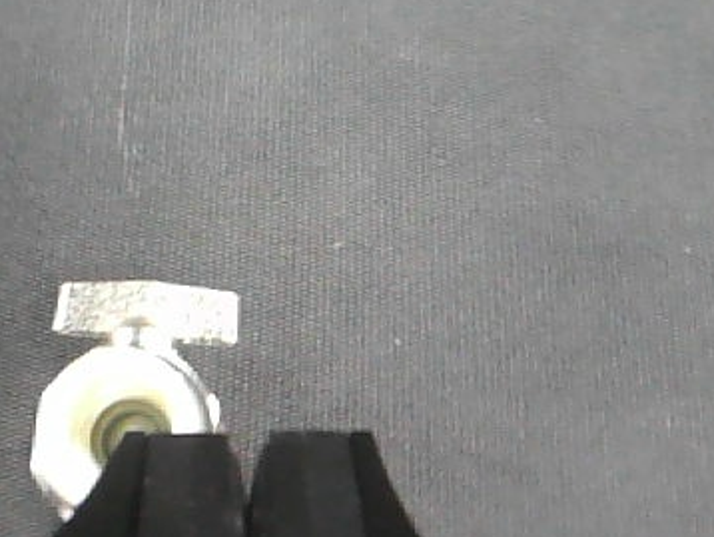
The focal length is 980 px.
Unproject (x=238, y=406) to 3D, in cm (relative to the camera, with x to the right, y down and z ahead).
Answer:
(-3.6, 4.2, 30.1)

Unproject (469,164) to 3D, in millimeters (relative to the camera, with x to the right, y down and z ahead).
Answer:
(37, -34, 331)

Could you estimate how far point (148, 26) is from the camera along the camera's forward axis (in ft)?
1.07

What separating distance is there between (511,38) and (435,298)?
0.10 meters

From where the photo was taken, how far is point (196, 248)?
312 mm

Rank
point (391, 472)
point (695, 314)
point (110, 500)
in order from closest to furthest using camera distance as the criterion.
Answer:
1. point (110, 500)
2. point (391, 472)
3. point (695, 314)

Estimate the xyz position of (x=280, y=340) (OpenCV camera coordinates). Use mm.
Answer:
(-24, 22, 308)

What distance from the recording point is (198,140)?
12.61 inches

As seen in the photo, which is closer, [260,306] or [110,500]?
[110,500]

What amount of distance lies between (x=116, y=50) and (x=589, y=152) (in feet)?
0.53

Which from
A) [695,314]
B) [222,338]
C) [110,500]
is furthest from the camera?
[695,314]

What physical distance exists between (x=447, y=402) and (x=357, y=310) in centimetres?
3.9

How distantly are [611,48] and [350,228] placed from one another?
0.11 m

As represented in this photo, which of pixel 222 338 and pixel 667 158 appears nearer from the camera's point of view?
pixel 222 338

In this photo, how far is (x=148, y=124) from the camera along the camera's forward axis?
0.32 m

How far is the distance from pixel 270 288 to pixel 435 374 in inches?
2.26

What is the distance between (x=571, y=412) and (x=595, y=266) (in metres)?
0.05

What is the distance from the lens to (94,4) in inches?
12.72

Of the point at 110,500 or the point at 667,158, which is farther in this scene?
the point at 667,158

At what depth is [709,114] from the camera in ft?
1.12

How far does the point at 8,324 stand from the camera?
0.30 m

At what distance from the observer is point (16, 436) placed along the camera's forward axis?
290 millimetres

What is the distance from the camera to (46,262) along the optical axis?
30.3 centimetres
